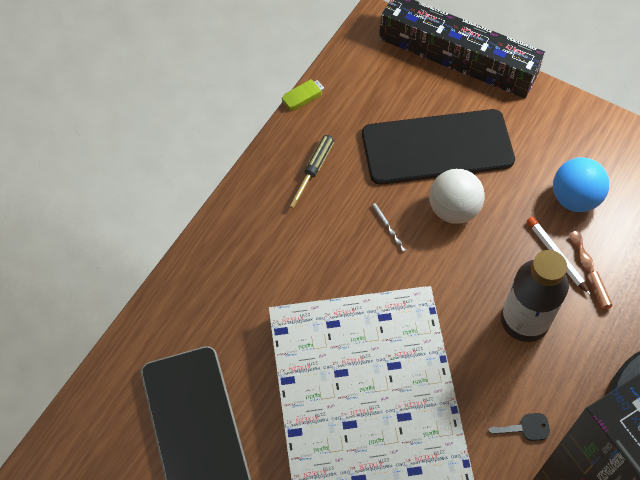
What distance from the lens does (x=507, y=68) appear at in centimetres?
106.6

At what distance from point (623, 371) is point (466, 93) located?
0.369 meters

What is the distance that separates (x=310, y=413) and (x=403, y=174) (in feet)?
0.946

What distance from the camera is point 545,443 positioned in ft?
2.960

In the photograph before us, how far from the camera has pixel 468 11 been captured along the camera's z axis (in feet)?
7.205

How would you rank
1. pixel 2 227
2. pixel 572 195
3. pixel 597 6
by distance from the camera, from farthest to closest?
1. pixel 597 6
2. pixel 2 227
3. pixel 572 195

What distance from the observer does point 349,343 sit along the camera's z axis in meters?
0.927

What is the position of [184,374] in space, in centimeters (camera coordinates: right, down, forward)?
(-13.0, 12.9, 92.7)

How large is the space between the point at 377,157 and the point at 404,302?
181 mm

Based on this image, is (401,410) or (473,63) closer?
(401,410)

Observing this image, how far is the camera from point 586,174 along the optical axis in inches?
38.51

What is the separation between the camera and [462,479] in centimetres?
86.5

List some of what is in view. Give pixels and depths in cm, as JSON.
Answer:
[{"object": "pencil", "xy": [551, 245], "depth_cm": 99.3}, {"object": "box", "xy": [461, 45], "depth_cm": 107.5}]

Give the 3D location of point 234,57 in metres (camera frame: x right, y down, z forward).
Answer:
(-0.189, -0.404, 2.133)

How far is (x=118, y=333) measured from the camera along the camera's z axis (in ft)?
3.137

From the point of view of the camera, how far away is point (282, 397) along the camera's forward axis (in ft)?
2.958

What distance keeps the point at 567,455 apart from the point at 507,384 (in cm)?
16.8

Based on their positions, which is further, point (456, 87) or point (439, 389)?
point (456, 87)
